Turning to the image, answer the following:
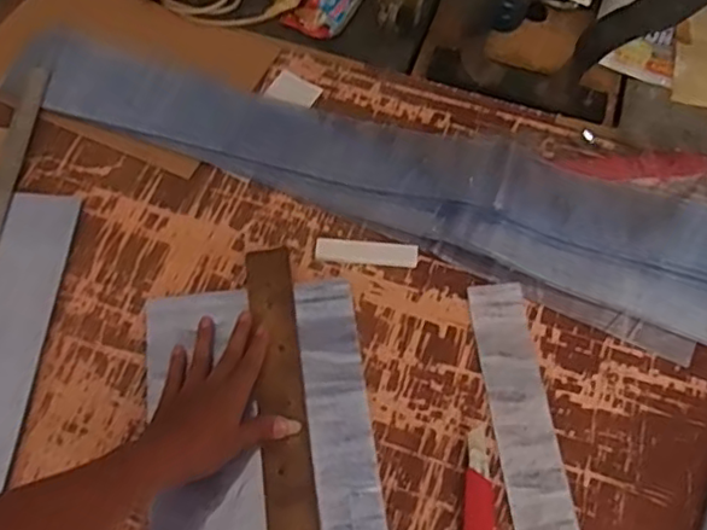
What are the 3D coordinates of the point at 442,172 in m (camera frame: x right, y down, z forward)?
(0.105, -0.110, 0.835)

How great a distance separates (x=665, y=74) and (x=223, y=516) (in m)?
0.836

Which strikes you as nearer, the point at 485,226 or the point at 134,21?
the point at 485,226

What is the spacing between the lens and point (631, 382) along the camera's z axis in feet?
2.409

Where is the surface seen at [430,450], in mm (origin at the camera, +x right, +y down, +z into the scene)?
(76, 185, 696)

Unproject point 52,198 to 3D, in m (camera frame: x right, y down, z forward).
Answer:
(-0.343, -0.076, 0.822)

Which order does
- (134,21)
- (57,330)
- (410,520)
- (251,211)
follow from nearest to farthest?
(410,520)
(57,330)
(251,211)
(134,21)

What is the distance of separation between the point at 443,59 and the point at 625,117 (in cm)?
25.8

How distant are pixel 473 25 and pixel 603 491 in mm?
598

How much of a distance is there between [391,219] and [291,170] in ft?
0.445

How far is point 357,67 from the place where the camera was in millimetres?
953

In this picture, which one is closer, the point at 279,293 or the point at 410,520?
the point at 410,520

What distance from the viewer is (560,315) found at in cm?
77.3

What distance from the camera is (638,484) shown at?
682 mm

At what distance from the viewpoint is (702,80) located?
999 mm

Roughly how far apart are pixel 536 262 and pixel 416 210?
0.488 ft

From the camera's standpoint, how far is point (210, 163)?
2.814 feet

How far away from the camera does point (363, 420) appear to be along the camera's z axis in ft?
2.308

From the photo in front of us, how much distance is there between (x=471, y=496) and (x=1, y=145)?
2.179ft

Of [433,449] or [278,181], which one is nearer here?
[433,449]

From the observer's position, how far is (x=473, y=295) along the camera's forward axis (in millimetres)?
780

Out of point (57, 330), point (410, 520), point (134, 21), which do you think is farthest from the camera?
point (134, 21)

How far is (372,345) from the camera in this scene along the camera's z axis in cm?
74.9
